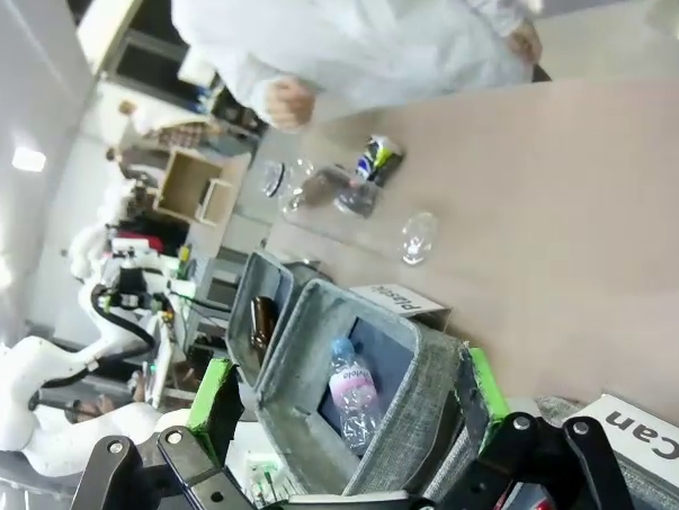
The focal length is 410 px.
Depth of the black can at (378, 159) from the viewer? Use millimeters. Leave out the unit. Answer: 619
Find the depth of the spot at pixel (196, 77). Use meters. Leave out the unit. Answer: 4.628
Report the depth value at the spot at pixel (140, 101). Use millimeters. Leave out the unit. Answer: 4728
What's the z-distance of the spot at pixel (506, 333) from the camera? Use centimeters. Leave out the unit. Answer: 38.2
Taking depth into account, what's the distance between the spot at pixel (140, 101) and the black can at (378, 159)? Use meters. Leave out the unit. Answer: 5.269
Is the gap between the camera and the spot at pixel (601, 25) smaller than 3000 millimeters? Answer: yes
